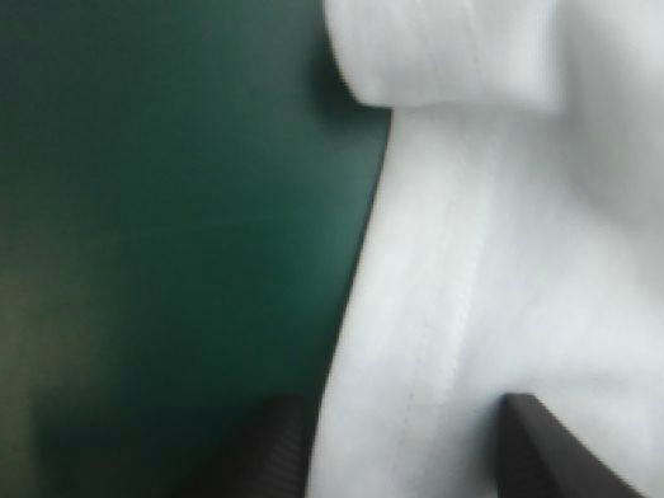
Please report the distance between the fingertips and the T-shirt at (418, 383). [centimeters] 1.2cm
